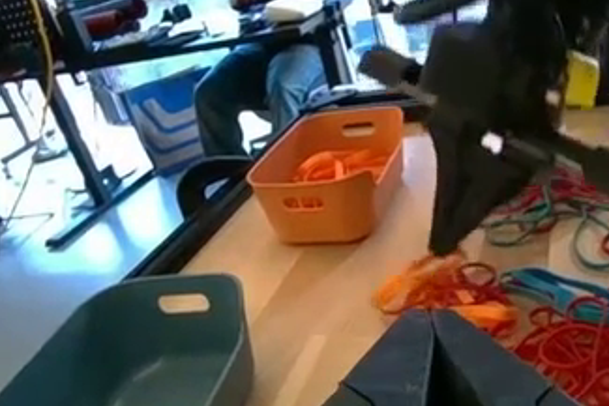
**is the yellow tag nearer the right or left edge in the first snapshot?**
Right.

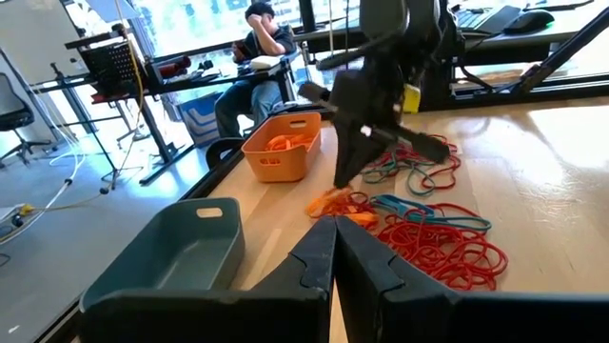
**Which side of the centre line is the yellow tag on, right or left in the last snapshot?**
Right.

